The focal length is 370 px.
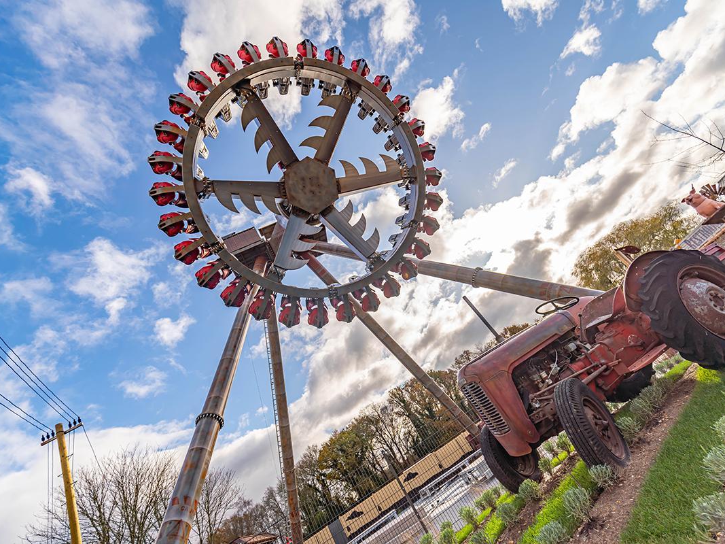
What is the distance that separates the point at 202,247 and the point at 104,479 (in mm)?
21632

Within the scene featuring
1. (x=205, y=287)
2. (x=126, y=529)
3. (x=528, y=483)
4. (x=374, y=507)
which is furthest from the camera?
(x=374, y=507)

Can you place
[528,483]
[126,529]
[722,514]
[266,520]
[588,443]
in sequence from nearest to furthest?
[722,514], [588,443], [528,483], [126,529], [266,520]

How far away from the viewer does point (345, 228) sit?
8170mm

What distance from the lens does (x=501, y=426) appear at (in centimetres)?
609

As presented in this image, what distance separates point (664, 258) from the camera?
6.07 meters

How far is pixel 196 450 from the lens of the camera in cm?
677

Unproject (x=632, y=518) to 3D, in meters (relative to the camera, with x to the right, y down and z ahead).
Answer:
(2.75, 2.50, 3.73)

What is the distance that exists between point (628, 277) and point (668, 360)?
17.2ft

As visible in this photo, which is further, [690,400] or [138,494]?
[138,494]

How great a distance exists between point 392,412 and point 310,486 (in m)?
12.4

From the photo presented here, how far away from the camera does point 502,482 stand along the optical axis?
22.5 ft

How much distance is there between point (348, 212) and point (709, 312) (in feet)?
21.7

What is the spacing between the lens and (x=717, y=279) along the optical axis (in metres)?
6.38

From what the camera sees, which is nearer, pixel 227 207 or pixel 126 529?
pixel 227 207

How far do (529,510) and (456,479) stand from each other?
11.6 metres

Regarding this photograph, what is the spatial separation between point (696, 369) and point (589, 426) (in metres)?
3.67

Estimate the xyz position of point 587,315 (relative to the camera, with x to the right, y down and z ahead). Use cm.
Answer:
(401, 76, 655)

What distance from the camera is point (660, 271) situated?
19.2 ft

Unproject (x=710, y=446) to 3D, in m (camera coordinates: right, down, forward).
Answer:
(3.70, 1.85, 3.89)

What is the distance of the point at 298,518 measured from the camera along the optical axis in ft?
34.7

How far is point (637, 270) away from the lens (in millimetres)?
6109

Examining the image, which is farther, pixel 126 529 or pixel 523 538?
pixel 126 529
